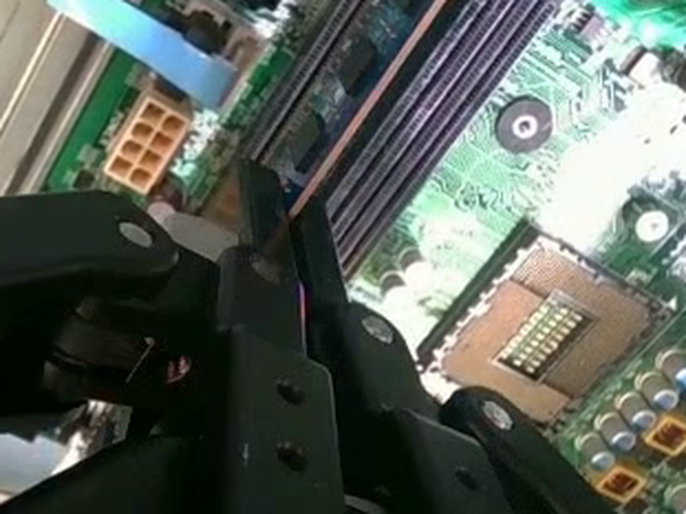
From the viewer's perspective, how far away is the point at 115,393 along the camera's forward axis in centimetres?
11.1

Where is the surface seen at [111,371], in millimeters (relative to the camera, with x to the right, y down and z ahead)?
(-30, 15, 110)

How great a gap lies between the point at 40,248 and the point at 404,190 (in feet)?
0.328

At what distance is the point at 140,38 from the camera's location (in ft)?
0.486

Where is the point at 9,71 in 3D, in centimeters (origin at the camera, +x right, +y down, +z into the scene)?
(-7.0, -3.9, 17.6)

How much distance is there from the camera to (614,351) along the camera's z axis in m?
0.215

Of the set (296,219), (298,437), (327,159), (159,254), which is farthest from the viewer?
(327,159)

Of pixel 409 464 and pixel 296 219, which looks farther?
pixel 296 219

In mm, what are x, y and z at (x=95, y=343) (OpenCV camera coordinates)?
(-31, 11, 107)

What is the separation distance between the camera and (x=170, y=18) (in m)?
0.161

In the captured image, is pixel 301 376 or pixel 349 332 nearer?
pixel 301 376

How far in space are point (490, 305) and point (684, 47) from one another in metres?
0.068

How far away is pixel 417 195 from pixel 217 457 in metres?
0.118

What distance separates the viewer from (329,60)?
16.8cm

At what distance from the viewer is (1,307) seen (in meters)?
0.090

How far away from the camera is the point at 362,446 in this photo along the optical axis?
4.07 inches

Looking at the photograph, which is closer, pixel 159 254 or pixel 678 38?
pixel 159 254

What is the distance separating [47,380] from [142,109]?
69mm

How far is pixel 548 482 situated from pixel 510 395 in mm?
109

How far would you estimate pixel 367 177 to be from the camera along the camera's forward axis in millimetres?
181

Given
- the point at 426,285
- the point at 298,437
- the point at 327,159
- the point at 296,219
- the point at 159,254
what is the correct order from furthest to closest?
the point at 426,285
the point at 327,159
the point at 296,219
the point at 159,254
the point at 298,437

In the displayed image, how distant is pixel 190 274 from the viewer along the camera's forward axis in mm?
117
